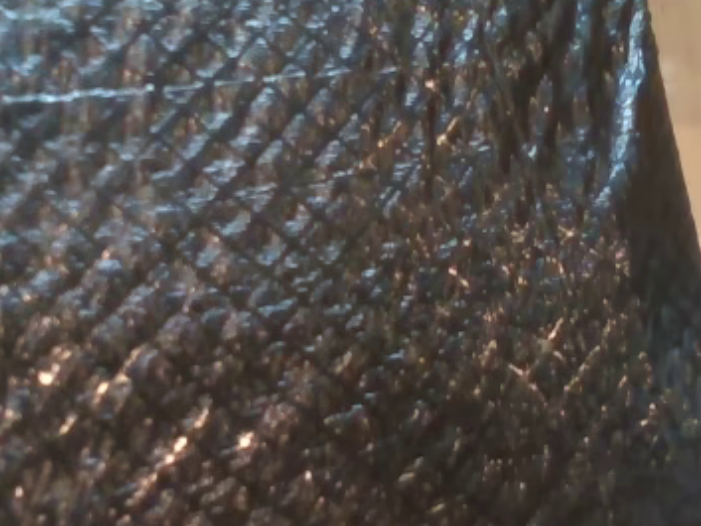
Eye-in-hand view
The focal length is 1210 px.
the spot at (50, 449) distance from lens:
0.21 m
camera depth of the spot at (686, 449):
0.25 m
straight-line distance the spot at (36, 92) to the spot at (686, 449):
0.15 m
camera depth of the spot at (169, 88):
0.25 m
farthest of the spot at (36, 92) and the spot at (586, 30):
The spot at (586, 30)
camera depth of the spot at (555, 350):
0.25 m
